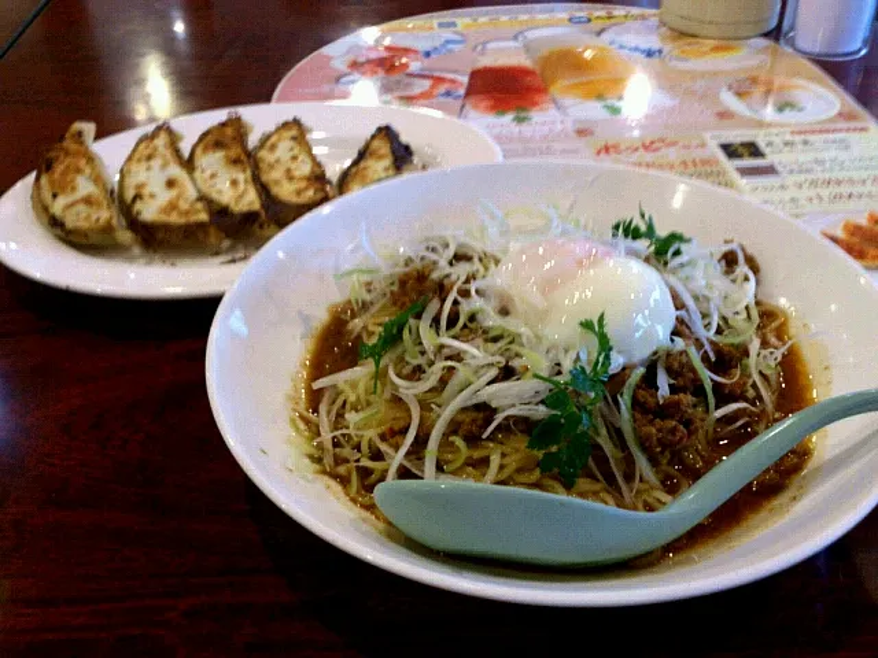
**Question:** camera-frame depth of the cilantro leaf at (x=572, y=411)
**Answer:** Its depth is about 31.7 centimeters.

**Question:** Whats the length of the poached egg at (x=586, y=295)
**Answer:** Somewhere around 6.1 centimeters.

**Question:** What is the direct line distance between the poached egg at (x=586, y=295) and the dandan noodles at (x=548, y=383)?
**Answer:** Close to 3.5 centimeters.

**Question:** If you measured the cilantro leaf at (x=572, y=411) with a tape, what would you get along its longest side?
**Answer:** Best guess, 4.9 centimeters.

